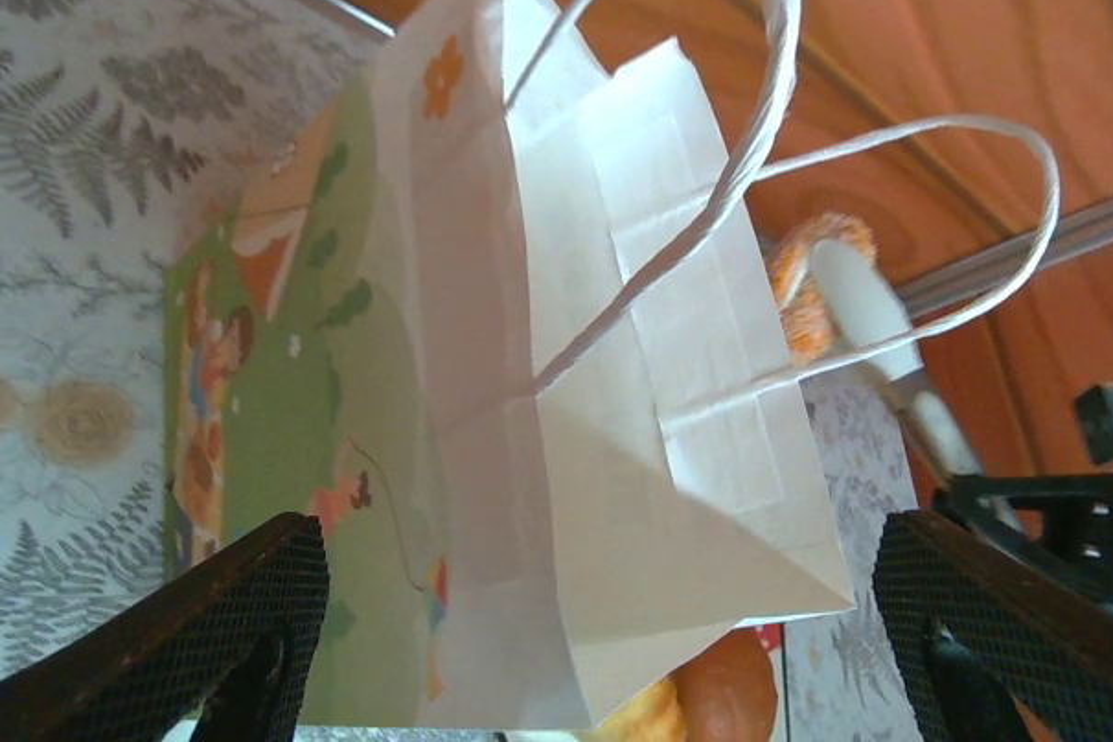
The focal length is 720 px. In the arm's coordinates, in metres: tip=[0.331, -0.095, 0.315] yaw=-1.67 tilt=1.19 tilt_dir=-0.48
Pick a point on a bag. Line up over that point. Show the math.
Bag: at (481, 337)
Going straight down, the gripper lands at: (89, 686)
Gap right in the image ≈ 0.016 m
Gap up in the image ≈ 0.063 m
Image right, in the arm's axes = (cos(yaw), sin(yaw)) = (cos(-1.67), sin(-1.67)) = (-0.099, -0.995)
Image up, in the arm's axes = (-sin(yaw), cos(yaw)) = (0.995, -0.099)
Move = gap right × image right + gap up × image up = 0.016 × (-0.099, -0.995) + 0.063 × (0.995, -0.099) = (0.061, -0.022) m
Target = tip + move = (0.331, -0.095) + (0.061, -0.022) = (0.392, -0.117) m
Length of the move = √(0.061² + (-0.022)²) = 0.065 m
Lined up before the move (within 0.02 m)? 0.065 ≥ 0.02, so no
